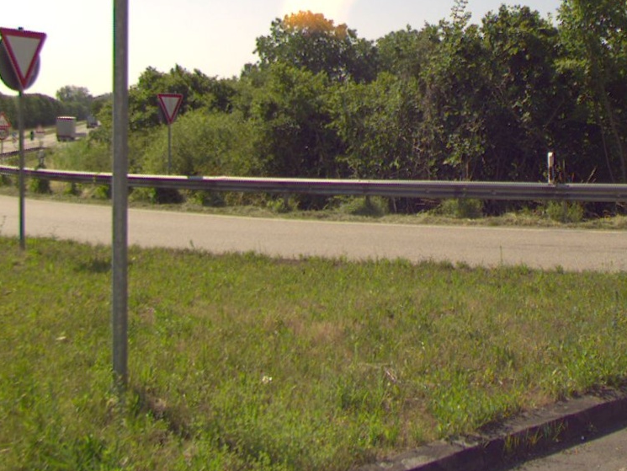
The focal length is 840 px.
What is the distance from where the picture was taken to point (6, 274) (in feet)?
29.8

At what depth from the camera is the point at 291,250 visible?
1193cm

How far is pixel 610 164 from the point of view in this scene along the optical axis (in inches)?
962

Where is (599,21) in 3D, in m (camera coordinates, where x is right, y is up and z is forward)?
(7.22, 5.15, 20.17)

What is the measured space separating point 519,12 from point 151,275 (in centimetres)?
1627

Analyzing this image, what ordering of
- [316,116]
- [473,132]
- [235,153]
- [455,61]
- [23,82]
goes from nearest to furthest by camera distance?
[23,82], [455,61], [473,132], [316,116], [235,153]

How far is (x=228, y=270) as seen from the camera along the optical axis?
908cm

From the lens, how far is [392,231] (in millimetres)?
14390

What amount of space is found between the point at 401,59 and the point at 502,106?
3.65 meters

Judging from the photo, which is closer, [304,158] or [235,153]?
[304,158]

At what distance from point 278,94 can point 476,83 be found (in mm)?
7848

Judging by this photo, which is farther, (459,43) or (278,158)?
(278,158)

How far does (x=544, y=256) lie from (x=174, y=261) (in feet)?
15.8

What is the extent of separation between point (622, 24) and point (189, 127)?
72.5 feet

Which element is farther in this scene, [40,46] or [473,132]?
[473,132]

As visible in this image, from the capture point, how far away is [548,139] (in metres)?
23.3

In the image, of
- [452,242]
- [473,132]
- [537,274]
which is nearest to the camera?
[537,274]

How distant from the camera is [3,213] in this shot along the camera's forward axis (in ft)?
59.6

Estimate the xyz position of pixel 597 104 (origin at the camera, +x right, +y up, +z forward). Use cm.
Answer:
(762, 333, 2164)

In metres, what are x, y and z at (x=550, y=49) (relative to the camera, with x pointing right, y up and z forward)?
(6.50, 4.88, 22.12)

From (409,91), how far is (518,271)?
1737cm

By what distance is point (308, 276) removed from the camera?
8.70 metres

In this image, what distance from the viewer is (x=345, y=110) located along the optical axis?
2425 cm
